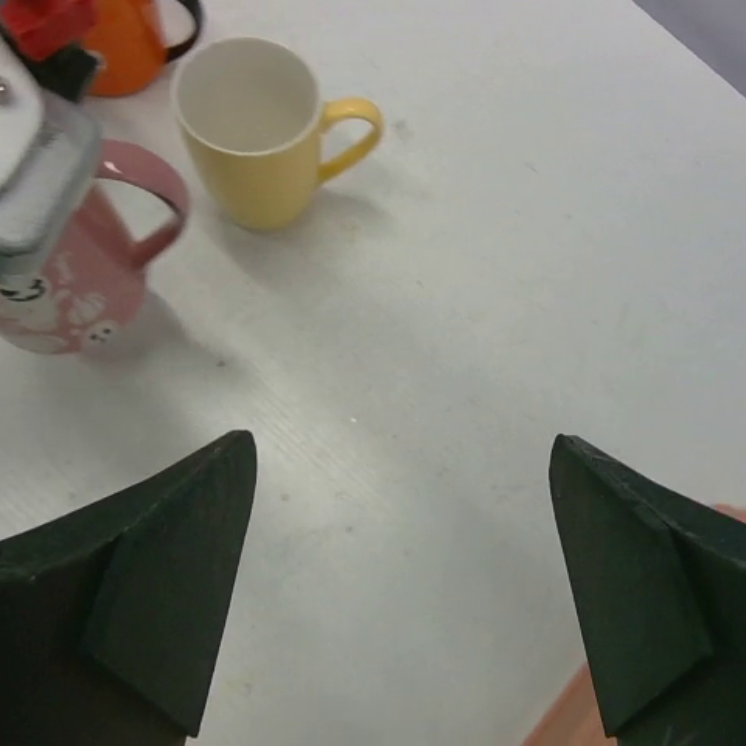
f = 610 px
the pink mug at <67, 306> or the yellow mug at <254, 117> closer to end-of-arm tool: pink mug
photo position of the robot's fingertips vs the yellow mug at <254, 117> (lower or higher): lower
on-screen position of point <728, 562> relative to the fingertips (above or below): below
